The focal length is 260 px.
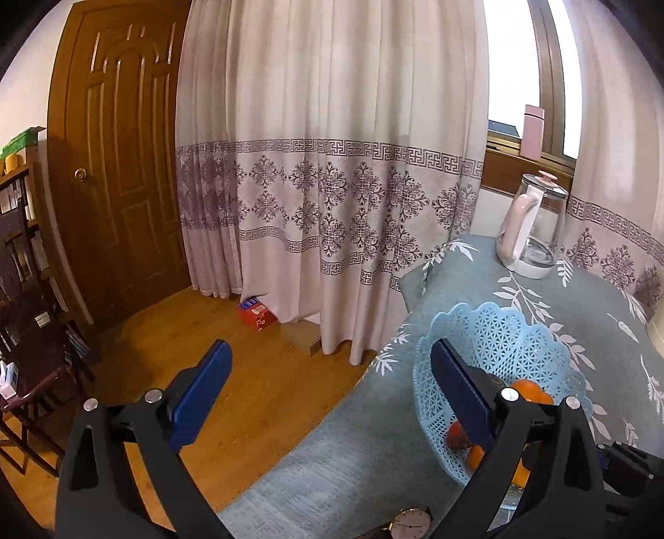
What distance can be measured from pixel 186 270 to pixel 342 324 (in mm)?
1137

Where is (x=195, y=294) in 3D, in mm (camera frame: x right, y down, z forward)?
(-869, 151, 1497)

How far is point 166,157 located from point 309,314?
122.6 cm

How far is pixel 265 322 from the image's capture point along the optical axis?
50.47 inches

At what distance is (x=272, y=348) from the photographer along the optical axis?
3.823ft

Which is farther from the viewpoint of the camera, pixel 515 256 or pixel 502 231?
pixel 502 231

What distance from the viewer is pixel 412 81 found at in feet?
1.68

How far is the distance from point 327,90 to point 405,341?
738mm

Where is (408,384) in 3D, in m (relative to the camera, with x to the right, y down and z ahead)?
(0.078, 0.112, 0.228)

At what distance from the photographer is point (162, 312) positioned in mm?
1339

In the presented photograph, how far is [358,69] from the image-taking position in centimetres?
56.6

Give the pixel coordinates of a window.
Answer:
[511, 62]

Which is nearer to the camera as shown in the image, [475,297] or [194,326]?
[475,297]

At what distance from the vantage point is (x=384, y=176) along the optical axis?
2.214 ft

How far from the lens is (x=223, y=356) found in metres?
0.10

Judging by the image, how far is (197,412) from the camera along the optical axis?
72 mm

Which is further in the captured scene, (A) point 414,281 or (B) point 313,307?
(B) point 313,307

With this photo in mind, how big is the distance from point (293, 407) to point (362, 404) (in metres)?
0.81
